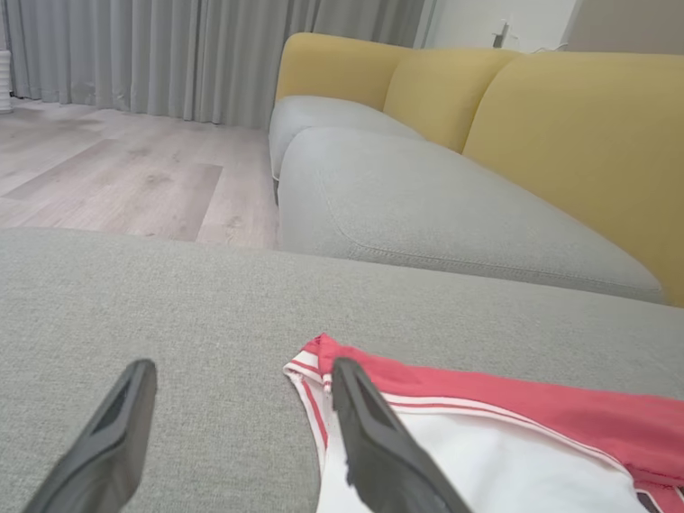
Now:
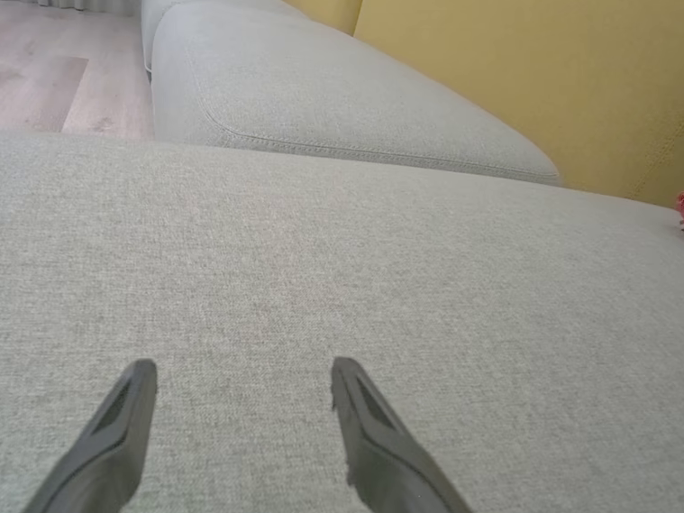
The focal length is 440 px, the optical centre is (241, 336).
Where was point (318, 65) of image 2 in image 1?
[431, 188]
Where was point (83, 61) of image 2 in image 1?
[219, 168]
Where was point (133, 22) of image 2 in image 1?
[261, 134]
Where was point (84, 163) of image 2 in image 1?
[272, 273]
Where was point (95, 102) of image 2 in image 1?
[227, 202]
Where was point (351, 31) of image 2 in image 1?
[461, 149]
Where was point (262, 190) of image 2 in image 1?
[393, 298]
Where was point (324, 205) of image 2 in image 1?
[438, 311]
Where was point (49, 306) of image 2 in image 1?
[274, 361]
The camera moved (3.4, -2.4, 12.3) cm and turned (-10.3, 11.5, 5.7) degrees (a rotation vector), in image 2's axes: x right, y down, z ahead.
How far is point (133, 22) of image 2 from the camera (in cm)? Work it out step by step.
Same point in image 1: (261, 134)
Lens distortion: too large to triangulate
Depth ~ 284.6 cm
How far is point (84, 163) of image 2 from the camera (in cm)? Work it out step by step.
Same point in image 1: (272, 273)
Lens distortion: small
Corrected for the turn = (272, 273) rotated by (10.3, -11.5, -5.7) degrees = (172, 190)
Parallax in x = 172 - 84 = 88 px
Pixels from centre = 172 - 241 = -69 px
Depth = (focal length * move right - pixels from centre * move ahead) / parallax = (440 * 3.4 - (-69) * 12.3) / 88 = (1496 - (-848.7)) / 88 = 2344.7 / 88 = 26.6 cm
